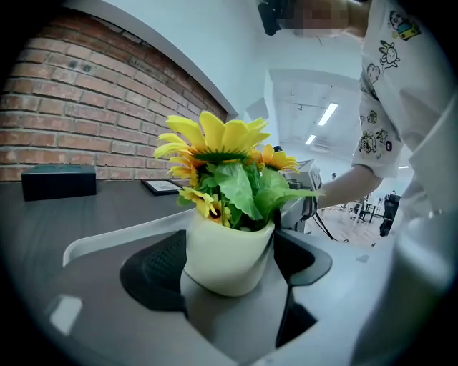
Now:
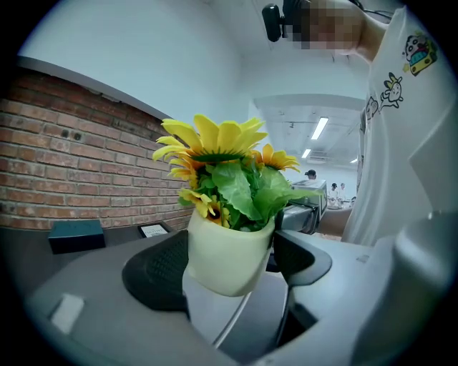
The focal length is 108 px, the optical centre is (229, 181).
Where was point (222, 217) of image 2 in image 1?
moved
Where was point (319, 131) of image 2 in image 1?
[326, 118]
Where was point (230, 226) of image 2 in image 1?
moved
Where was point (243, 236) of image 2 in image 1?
moved
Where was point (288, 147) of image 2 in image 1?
[293, 132]
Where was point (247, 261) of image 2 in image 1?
moved
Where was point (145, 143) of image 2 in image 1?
[160, 87]
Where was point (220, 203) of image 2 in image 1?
moved
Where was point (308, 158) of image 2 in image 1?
[311, 145]
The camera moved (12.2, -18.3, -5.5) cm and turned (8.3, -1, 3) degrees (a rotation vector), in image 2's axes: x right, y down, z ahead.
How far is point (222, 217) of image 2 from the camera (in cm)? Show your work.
Match in image 1: it moved, so can't triangulate
Depth by eye ~ 9.3 cm
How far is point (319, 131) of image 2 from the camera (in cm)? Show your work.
Match in image 1: (326, 118)
Lens distortion: too large to triangulate
Depth by eye ~ 229.9 cm
